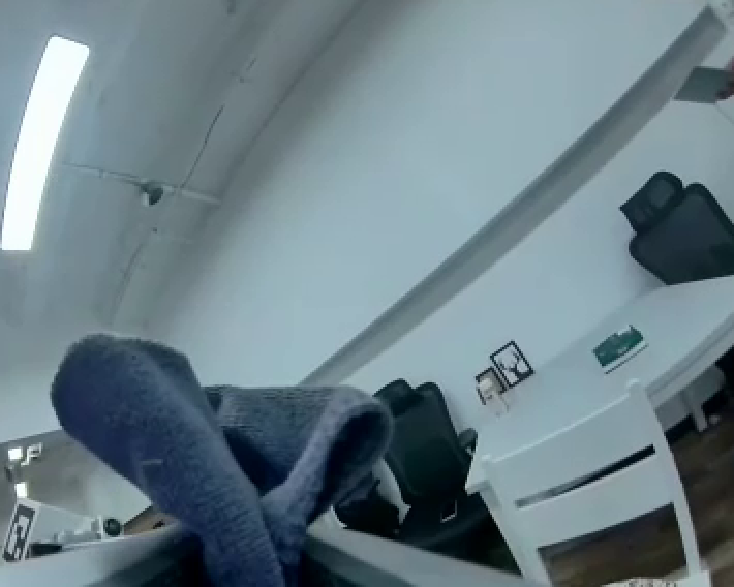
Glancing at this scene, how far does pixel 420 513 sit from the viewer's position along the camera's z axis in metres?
1.430

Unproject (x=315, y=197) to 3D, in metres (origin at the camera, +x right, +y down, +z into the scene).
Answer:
(-0.309, -0.626, 2.049)

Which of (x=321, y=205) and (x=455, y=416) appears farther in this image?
(x=321, y=205)

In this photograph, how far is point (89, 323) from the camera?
217.3 centimetres

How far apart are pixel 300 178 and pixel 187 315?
153.1 cm

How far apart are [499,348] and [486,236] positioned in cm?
59.1

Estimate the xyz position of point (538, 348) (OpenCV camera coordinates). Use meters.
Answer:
(0.907, 0.247, 1.647)

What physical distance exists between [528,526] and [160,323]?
10.384 feet

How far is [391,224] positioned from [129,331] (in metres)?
2.677

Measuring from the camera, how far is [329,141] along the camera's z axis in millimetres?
2030

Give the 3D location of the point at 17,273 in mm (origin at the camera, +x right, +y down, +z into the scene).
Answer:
(-2475, -333, 1431)

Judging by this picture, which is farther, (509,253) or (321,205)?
(321,205)

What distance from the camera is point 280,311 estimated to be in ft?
6.890

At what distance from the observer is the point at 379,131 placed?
6.272 ft

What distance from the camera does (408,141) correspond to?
184.2 centimetres

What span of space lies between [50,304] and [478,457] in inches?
122.07

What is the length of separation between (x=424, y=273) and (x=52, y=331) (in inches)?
116.95

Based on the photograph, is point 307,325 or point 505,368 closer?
point 505,368

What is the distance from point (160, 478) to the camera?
0.056 m

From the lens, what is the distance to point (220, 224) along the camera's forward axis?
235.9cm

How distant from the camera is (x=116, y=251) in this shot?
79.90 inches
